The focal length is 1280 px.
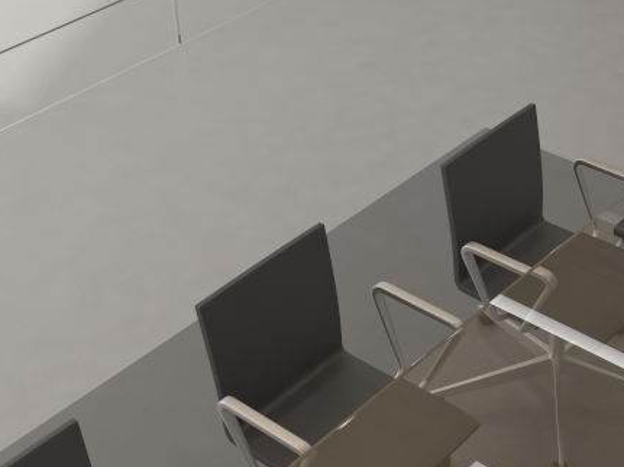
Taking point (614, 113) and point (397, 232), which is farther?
point (614, 113)

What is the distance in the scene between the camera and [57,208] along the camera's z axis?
4.75m

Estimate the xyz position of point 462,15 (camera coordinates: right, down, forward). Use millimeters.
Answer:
(700, -1016, 5899)

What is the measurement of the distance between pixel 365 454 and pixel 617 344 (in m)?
0.65

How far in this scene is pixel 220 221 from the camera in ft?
15.2

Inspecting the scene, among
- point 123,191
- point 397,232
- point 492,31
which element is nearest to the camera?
point 397,232

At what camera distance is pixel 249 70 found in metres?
5.55

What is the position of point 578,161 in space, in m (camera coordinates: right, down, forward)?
(0.76, -0.21, 3.65)

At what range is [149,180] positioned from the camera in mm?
4872

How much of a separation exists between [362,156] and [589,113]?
963 mm

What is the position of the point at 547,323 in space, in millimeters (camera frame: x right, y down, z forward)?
(542, 206, 2941)

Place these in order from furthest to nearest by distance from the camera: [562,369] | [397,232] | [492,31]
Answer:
1. [492,31]
2. [397,232]
3. [562,369]

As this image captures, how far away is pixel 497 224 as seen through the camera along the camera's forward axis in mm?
3605

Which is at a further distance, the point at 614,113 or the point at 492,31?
the point at 492,31

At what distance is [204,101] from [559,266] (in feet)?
8.35

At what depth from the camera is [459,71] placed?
17.9ft

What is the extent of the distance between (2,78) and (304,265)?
2417 millimetres

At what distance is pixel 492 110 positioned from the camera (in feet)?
17.0

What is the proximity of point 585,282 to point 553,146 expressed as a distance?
1.94 m

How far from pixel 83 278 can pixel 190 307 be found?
0.42m

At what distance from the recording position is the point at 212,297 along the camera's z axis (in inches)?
116

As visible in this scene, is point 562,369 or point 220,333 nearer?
point 562,369

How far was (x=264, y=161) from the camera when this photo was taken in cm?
494
